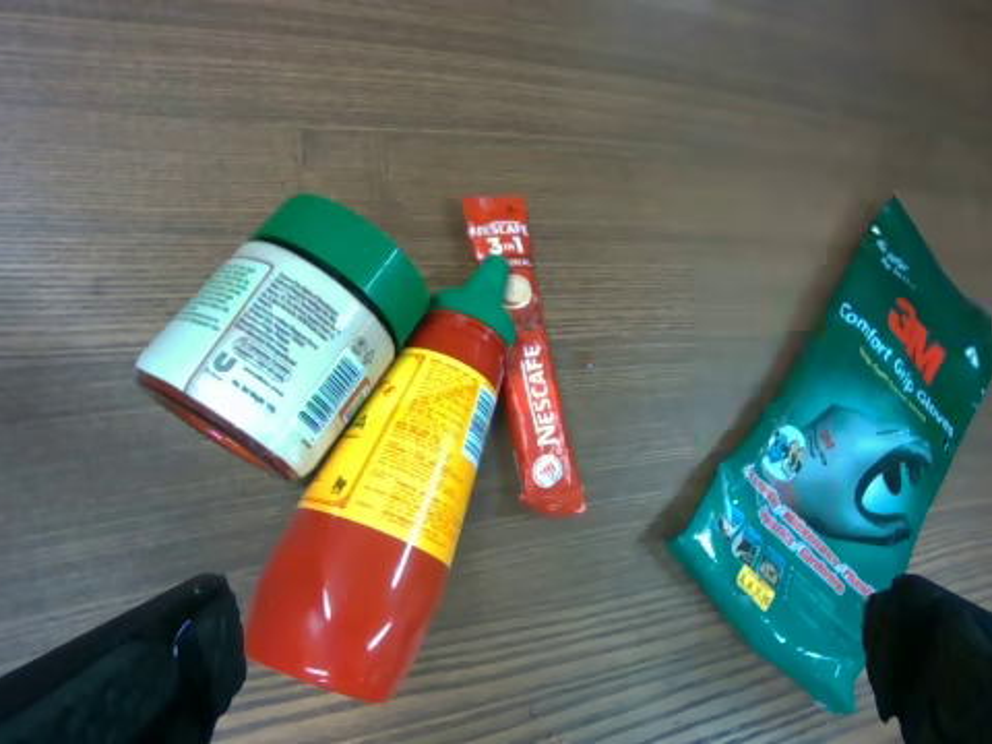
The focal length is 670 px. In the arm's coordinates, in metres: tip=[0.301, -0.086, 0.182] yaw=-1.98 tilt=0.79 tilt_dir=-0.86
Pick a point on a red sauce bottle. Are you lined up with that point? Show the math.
Red sauce bottle: pixel (348, 592)
Going straight down, the gripper lands at: (389, 568)
Gap right in the image ≈ -0.012 m
Gap up in the image ≈ -0.007 m
Image right, in the arm's axes = (cos(yaw), sin(yaw)) = (cos(-1.98), sin(-1.98)) = (-0.398, -0.917)
Image up, in the arm's axes = (-sin(yaw), cos(yaw)) = (0.917, -0.398)
Move = gap right × image right + gap up × image up = -0.012 × (-0.398, -0.917) + (-0.007) × (0.917, -0.398) = (-0.002, 0.014) m
New position = tip + move = (0.301, -0.086) + (-0.002, 0.014) = (0.299, -0.072) m
Distance to move = √((-0.002)² + 0.014²) = 0.014 m
Lined up (within 0.02 m)? 0.014 < 0.02, so yes
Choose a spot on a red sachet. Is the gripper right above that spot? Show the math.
Red sachet: pixel (494, 213)
Going straight down, the gripper lands at: (389, 568)
Gap right in the image ≈ 0.047 m
Gap up in the image ≈ 0.159 m
Image right, in the arm's axes = (cos(yaw), sin(yaw)) = (cos(-1.98), sin(-1.98)) = (-0.398, -0.917)
Image up, in the arm's axes = (-sin(yaw), cos(yaw)) = (0.917, -0.398)
Move = gap right × image right + gap up × image up = 0.047 × (-0.398, -0.917) + 0.159 × (0.917, -0.398) = (0.127, -0.106) m
New position = tip + move = (0.301, -0.086) + (0.127, -0.106) = (0.428, -0.192) m
Distance to move = √(0.127² + (-0.106)²) = 0.165 m
Lined up (within 0.02 m)? 0.165 ≥ 0.02, so no
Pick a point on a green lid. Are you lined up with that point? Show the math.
Green lid: pixel (317, 228)
Going straight down, the gripper lands at: (389, 568)
Gap right in the image ≈ -0.033 m
Gap up in the image ≈ 0.110 m
Image right, in the arm's axes = (cos(yaw), sin(yaw)) = (cos(-1.98), sin(-1.98)) = (-0.398, -0.917)
Image up, in the arm's axes = (-sin(yaw), cos(yaw)) = (0.917, -0.398)
Move = gap right × image right + gap up × image up = -0.033 × (-0.398, -0.917) + 0.110 × (0.917, -0.398) = (0.114, -0.014) m
New position = tip + move = (0.301, -0.086) + (0.114, -0.014) = (0.415, -0.100) m
Distance to move = √(0.114² + (-0.014)²) = 0.115 m
Lined up (within 0.02 m)? 0.115 ≥ 0.02, so no
